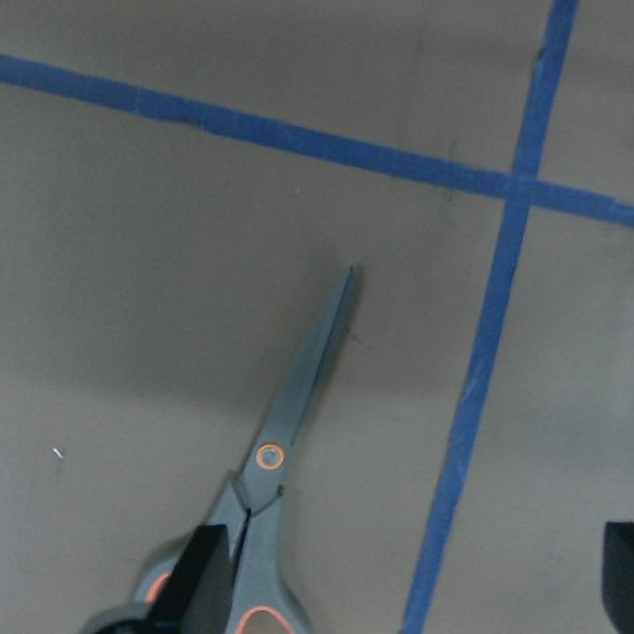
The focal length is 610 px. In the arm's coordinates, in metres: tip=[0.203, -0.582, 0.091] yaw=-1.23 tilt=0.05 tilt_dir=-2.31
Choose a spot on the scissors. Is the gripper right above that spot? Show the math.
Scissors: pixel (211, 584)
Spot straight below the gripper: (389, 428)
Error right in the image ≈ -0.045 m
Error up in the image ≈ 0.005 m (as if seen from straight overhead; perspective puts the point's pixel below the landing spot)
Image right, in the arm's axes = (cos(yaw), sin(yaw)) = (cos(-1.23), sin(-1.23)) = (0.334, -0.942)
Image up, in the arm's axes = (-sin(yaw), cos(yaw)) = (0.942, 0.334)
Move = error right × image right + error up × image up = -0.045 × (0.334, -0.942) + 0.005 × (0.942, 0.334) = (-0.010, 0.044) m
Goal = tip + move = (0.203, -0.582) + (-0.010, 0.044) = (0.193, -0.538) m
Length of the move = √((-0.010)² + 0.044²) = 0.045 m
Lined up (within 0.02 m)? 0.045 ≥ 0.02, so no
